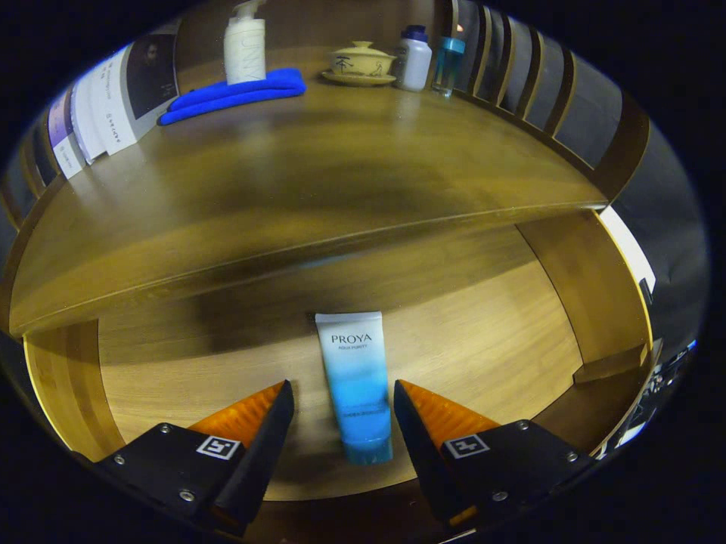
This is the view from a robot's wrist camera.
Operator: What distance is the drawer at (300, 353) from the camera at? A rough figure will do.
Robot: approx. 16 cm
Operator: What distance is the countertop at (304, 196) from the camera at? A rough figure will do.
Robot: approx. 8 cm
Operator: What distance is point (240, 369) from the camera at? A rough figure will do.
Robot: approx. 14 cm
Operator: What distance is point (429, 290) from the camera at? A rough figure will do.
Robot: approx. 19 cm
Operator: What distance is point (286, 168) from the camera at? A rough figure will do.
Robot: approx. 9 cm
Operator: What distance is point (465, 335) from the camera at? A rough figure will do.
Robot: approx. 18 cm
